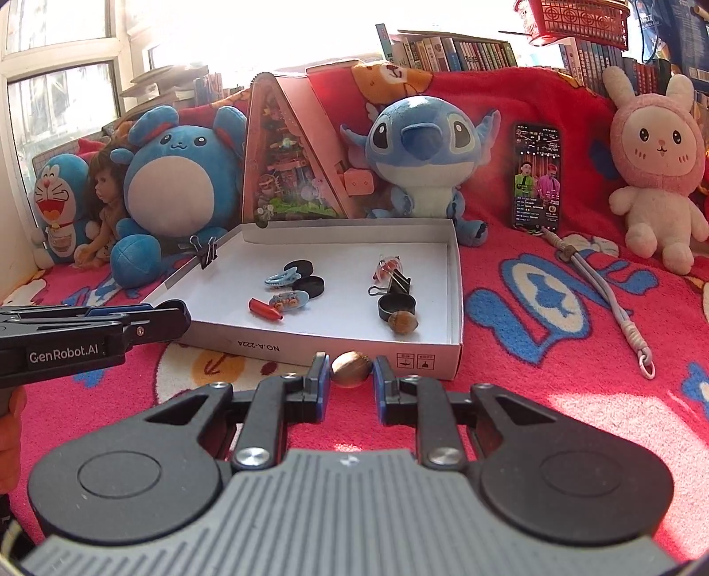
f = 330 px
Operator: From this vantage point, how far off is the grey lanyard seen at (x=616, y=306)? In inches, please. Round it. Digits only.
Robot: 9
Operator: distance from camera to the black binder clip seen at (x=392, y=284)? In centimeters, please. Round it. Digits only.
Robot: 31
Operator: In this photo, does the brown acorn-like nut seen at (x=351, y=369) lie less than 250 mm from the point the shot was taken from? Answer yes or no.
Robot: yes
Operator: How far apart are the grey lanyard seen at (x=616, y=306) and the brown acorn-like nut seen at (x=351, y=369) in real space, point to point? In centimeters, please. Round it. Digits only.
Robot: 27
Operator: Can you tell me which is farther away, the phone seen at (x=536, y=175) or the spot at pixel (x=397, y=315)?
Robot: phone seen at (x=536, y=175)
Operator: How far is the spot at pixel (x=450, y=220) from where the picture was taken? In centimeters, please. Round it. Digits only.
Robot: 38
